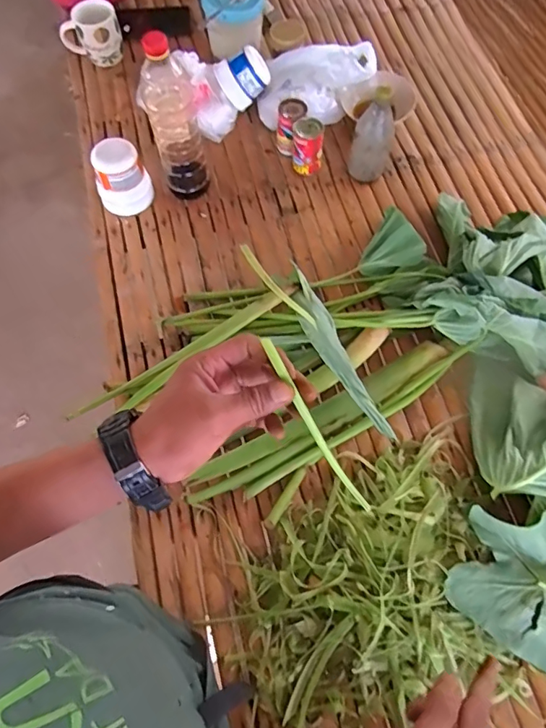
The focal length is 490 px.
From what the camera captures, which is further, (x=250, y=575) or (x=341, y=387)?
(x=341, y=387)

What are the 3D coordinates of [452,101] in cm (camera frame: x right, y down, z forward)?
(36.2, -53.0, 99.2)

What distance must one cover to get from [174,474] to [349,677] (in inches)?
15.73

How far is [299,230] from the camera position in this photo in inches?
34.32

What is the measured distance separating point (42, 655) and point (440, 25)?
127.8cm

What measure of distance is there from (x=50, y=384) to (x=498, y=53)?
1865mm

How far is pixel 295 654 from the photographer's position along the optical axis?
601 mm

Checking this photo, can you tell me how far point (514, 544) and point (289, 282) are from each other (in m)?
0.489

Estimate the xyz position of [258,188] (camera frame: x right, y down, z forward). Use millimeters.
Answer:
(-27, -326, 912)

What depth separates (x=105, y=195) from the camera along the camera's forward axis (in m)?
0.852

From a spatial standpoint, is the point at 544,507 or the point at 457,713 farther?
the point at 544,507

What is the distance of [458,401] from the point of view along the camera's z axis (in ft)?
2.445

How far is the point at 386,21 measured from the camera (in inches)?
42.81

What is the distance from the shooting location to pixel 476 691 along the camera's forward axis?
40.2 cm

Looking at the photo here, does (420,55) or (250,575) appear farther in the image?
(420,55)

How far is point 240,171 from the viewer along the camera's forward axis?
928mm

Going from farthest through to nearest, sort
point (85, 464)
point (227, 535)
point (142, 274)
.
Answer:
1. point (142, 274)
2. point (227, 535)
3. point (85, 464)

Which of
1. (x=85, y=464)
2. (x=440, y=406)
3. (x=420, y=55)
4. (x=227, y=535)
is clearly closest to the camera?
(x=85, y=464)

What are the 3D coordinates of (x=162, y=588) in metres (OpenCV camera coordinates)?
(-0.145, 0.295, 0.644)

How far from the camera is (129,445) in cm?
37.0

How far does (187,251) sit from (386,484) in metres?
0.516

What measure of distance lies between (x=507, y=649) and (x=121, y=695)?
48.3 centimetres

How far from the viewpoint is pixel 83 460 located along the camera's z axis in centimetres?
37.0
